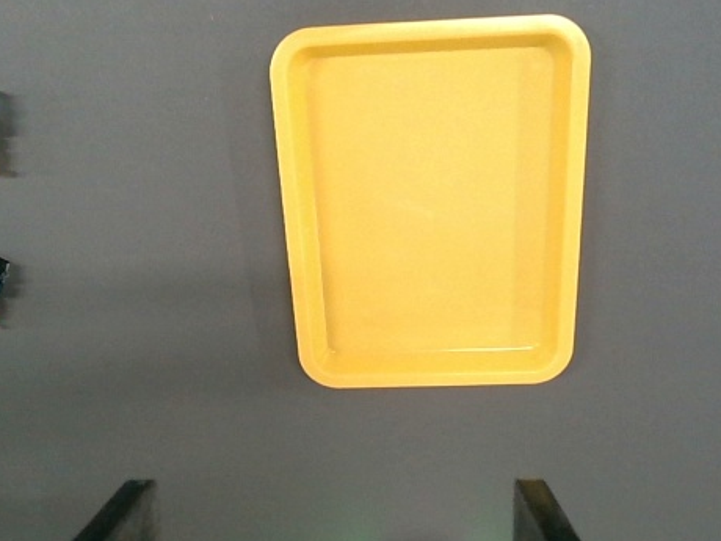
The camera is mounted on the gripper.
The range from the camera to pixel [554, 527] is 121 millimeters.
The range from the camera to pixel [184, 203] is 582 millimeters.
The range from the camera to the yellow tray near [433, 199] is 563 millimeters.
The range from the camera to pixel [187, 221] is 587 millimeters.
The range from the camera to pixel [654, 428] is 624 millimeters.
